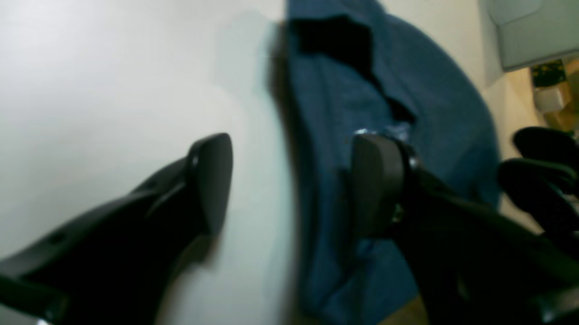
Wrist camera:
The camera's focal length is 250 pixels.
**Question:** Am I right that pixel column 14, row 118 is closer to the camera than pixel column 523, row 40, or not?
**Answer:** Yes

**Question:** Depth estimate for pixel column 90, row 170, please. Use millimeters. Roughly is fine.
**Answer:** 90 millimeters

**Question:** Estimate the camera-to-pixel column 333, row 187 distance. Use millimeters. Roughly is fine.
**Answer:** 124 millimeters

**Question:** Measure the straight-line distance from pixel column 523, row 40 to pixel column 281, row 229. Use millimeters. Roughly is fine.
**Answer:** 541 millimeters

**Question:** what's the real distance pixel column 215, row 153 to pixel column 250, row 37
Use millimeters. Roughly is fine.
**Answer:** 84 millimeters

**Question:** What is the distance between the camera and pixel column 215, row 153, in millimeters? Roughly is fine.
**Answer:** 85 millimeters

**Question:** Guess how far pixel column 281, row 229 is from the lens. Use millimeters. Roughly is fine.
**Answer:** 134 millimeters

